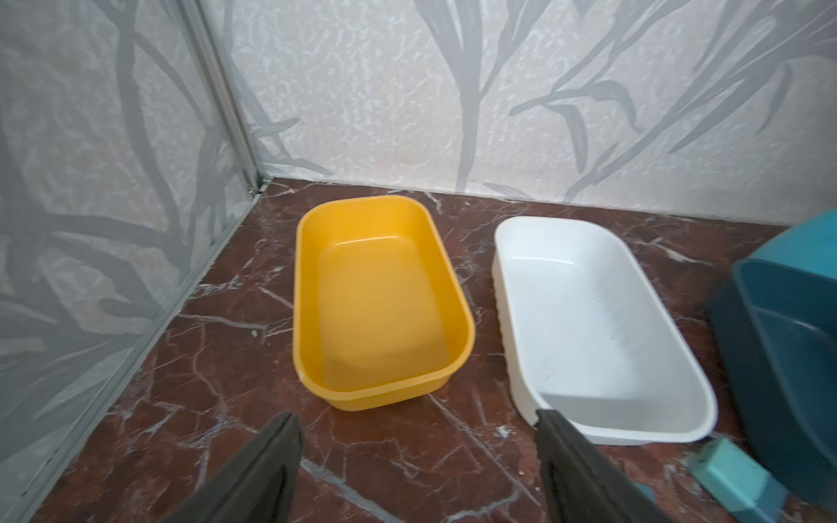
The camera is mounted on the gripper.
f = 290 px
| the white plastic box at (600, 358) offset from the fingertips along pointing direction | 18 centimeters. |
| the yellow plastic box at (382, 313) along-axis offset from fingertips | 22 centimeters. |
| the white plastic box at (600, 358) side relative to gripper (left/right) | Right. |
| the yellow plastic box at (382, 313) L/R of the fingertips | Left. |
